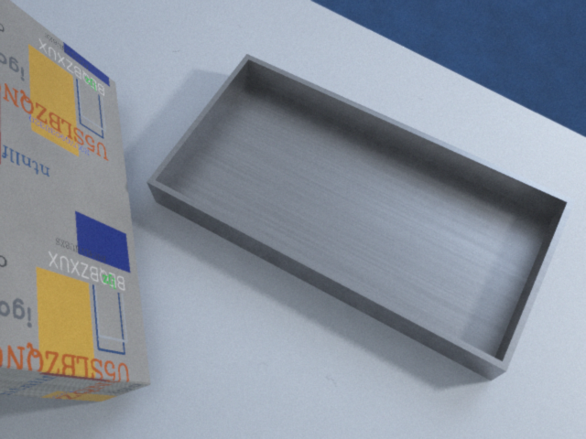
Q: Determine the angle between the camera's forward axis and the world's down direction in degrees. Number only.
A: 26
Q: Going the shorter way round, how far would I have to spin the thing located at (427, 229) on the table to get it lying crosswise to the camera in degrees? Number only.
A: 30
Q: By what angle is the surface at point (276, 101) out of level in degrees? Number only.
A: 0
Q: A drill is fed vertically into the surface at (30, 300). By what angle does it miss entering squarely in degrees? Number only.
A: 66
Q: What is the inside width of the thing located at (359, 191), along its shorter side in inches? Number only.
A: 3
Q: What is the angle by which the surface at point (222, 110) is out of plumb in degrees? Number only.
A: 1
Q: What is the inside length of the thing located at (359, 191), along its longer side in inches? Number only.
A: 7
